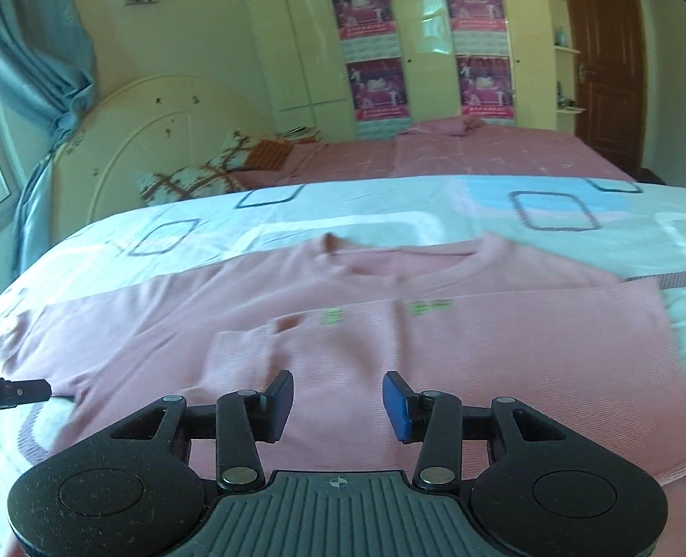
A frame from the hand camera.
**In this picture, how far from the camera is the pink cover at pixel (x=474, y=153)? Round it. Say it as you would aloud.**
Forty-nine inches.

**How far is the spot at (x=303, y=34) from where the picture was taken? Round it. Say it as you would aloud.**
Seventy-five inches.

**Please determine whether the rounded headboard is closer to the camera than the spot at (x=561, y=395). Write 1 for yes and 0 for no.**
0

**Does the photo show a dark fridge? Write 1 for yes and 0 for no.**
0

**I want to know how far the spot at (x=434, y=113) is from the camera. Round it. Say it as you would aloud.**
Eighty-three inches.

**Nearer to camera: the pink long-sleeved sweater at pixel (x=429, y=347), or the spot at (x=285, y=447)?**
The spot at (x=285, y=447).

